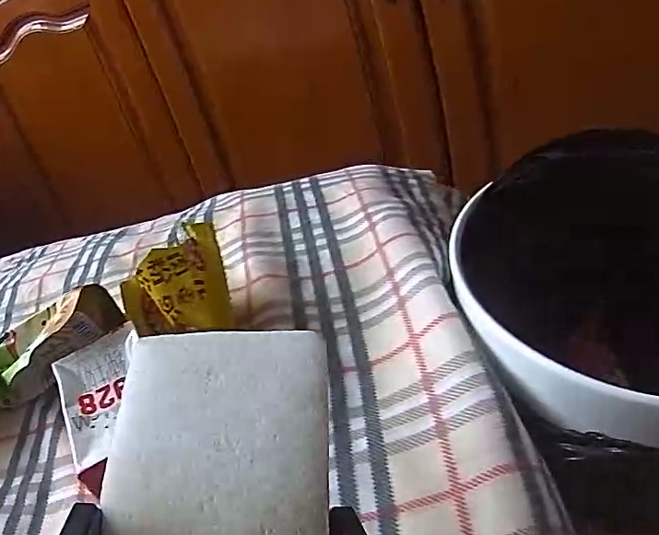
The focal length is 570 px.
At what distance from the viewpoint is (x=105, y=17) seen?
853 mm

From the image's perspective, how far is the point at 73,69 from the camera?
933 millimetres

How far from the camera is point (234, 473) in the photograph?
4.15 inches

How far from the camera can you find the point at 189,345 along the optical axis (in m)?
0.129

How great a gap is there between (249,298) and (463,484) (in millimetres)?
162

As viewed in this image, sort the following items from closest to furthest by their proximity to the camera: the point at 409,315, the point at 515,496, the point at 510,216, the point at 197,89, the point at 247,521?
the point at 247,521 → the point at 515,496 → the point at 409,315 → the point at 510,216 → the point at 197,89

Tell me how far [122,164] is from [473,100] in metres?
0.658

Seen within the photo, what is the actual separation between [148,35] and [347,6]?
0.334 metres

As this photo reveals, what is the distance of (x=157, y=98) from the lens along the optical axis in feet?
3.068

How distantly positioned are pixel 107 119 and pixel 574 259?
2.967 feet

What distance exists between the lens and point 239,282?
31.8cm

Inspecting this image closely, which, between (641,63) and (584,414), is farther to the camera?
(641,63)

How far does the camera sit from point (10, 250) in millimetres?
1298

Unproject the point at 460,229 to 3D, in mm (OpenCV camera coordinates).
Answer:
(65, -20, 279)

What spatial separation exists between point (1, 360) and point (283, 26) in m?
0.670

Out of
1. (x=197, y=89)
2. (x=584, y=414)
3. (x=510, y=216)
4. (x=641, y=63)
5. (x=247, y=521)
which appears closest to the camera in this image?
(x=247, y=521)

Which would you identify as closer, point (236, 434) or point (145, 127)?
point (236, 434)

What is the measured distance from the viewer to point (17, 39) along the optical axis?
911 millimetres

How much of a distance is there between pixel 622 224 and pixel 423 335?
174 millimetres

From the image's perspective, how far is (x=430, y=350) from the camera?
0.232m

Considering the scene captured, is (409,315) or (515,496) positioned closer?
(515,496)

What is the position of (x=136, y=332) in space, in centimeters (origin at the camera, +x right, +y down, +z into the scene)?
(-9.1, 3.0, 25.9)

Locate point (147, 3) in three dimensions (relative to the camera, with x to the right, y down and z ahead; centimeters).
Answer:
(-26.8, -44.1, 82.2)
